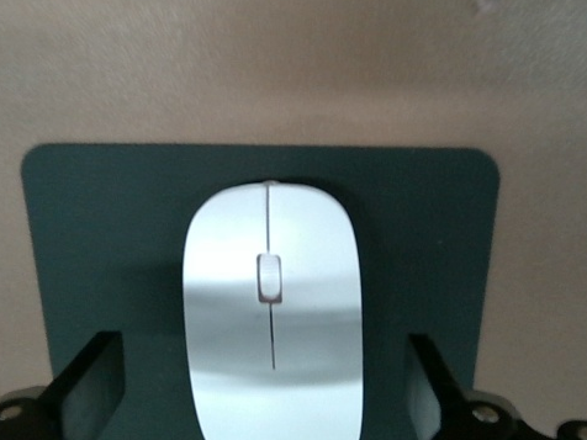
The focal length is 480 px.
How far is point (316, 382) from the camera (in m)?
0.162
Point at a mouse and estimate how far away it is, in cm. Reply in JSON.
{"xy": [271, 271], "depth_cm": 14.9}
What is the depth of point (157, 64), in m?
0.155
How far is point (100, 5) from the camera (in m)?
0.151
